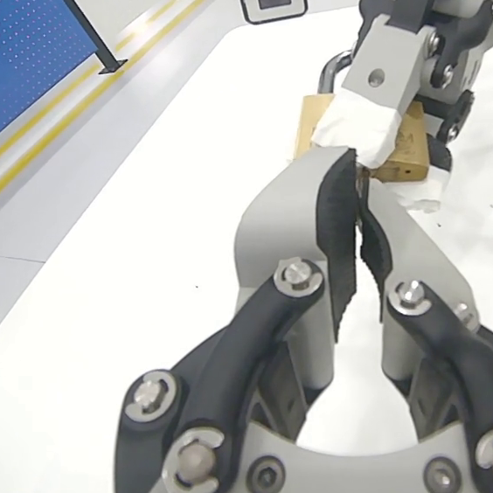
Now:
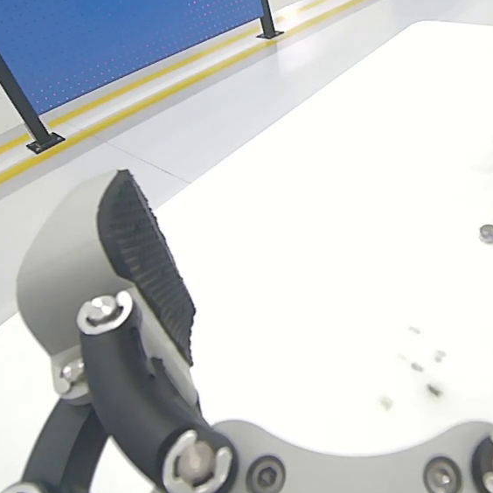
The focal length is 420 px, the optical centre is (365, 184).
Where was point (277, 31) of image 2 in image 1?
[120, 61]
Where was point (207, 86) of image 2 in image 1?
[60, 146]
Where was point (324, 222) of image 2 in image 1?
[150, 333]
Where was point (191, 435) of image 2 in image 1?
on the gripper
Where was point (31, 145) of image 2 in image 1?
out of view
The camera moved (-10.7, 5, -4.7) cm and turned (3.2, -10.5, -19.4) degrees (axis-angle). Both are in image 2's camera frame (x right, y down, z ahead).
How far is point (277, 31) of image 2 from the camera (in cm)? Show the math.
Same point in image 1: (120, 61)
Lens distortion: too large to triangulate
Depth by eye: about 277.4 cm
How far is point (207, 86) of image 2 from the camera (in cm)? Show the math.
Same point in image 1: (60, 146)
Lens distortion: too large to triangulate
Depth by eye: about 221.1 cm
